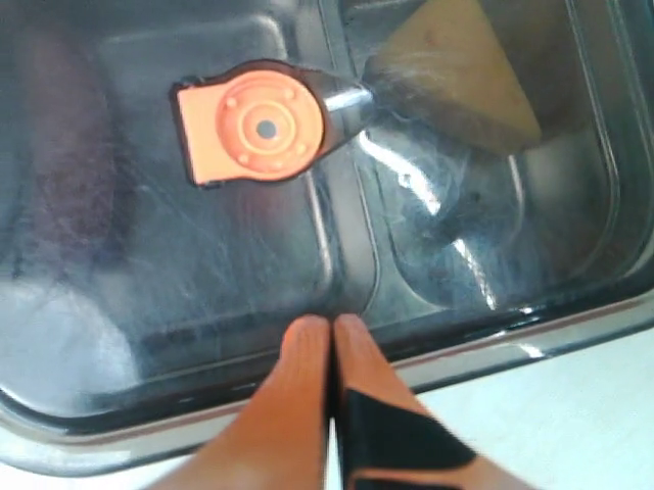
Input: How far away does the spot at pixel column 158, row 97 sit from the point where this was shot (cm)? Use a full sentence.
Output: The spot at pixel column 158, row 97 appears at a camera distance of 20.1 centimeters.
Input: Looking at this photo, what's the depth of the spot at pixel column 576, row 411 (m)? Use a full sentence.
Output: The spot at pixel column 576, row 411 has a depth from the camera of 0.215 meters.
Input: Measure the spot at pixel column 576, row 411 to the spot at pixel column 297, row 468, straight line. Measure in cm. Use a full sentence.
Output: The estimated distance from the spot at pixel column 297, row 468 to the spot at pixel column 576, row 411 is 19.5 centimeters.
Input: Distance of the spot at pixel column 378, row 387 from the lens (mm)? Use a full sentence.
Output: The spot at pixel column 378, row 387 lies at roughly 84 millimeters from the camera.
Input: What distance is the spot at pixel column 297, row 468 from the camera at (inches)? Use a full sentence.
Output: The spot at pixel column 297, row 468 sits 2.4 inches from the camera.
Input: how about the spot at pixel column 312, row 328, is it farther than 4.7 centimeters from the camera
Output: Yes.
